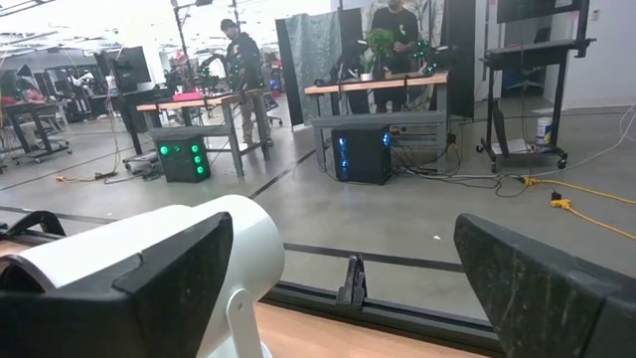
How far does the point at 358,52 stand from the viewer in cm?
295.5

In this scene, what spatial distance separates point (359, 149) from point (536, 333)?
264.3cm

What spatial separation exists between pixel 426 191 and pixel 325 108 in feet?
4.11

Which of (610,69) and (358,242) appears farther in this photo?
(610,69)

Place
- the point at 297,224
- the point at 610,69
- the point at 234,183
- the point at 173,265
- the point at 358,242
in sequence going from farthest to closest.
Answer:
the point at 610,69, the point at 234,183, the point at 297,224, the point at 358,242, the point at 173,265

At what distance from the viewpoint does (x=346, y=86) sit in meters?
2.59

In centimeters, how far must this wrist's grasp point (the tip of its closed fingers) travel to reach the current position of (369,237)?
195.8

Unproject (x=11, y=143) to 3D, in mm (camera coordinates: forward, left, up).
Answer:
(4423, 4281, 500)

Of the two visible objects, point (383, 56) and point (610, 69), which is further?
point (610, 69)

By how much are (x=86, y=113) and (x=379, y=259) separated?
4.97 metres

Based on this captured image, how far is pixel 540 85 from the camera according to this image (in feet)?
14.41

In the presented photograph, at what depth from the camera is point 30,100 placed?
4332 mm

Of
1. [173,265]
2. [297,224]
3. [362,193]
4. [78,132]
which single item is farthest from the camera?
[78,132]

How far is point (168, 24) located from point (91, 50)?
1.27 m

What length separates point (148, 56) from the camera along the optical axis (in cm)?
372.8

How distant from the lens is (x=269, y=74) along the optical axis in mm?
4604

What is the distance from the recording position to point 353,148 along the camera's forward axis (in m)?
2.71

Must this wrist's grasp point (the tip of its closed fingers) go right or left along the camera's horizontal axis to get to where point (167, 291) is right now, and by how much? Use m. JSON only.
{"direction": "left", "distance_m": 0.042}

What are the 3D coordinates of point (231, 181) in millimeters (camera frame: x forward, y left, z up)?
(3140, 866, -16)

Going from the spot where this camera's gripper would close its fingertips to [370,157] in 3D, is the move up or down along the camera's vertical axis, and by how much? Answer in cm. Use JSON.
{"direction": "up", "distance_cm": 20.2}

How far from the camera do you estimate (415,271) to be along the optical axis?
1.66m

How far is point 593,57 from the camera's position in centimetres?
381.6

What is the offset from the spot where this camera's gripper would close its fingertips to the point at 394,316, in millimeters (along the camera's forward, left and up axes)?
(187, -58, -108)

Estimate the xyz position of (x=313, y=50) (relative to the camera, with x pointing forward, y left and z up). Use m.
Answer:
(4.203, 0.083, 1.694)

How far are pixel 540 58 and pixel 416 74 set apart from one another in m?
0.92

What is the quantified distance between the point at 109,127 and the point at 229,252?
5703 mm

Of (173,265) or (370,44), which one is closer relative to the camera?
(173,265)
